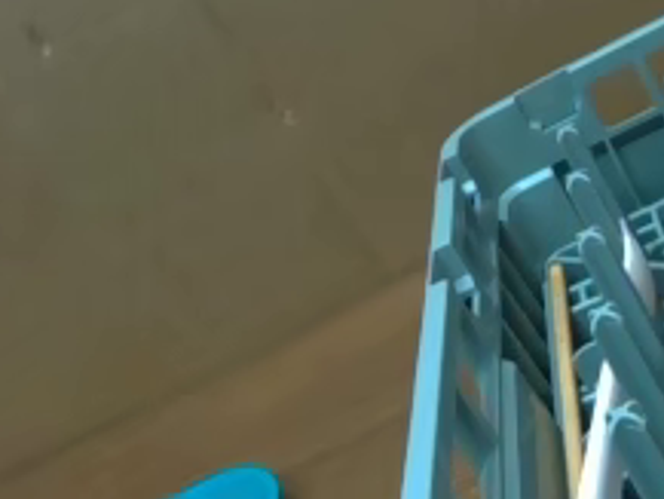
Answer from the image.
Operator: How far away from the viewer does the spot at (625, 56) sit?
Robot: 45.4 centimeters
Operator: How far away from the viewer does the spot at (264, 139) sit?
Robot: 62.4 centimeters
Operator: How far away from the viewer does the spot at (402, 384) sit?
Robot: 53.3 centimeters
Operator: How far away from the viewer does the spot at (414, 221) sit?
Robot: 63.8 centimeters
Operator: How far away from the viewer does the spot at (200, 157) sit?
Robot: 63.3 centimeters
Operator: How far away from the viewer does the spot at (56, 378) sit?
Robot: 71.5 centimeters
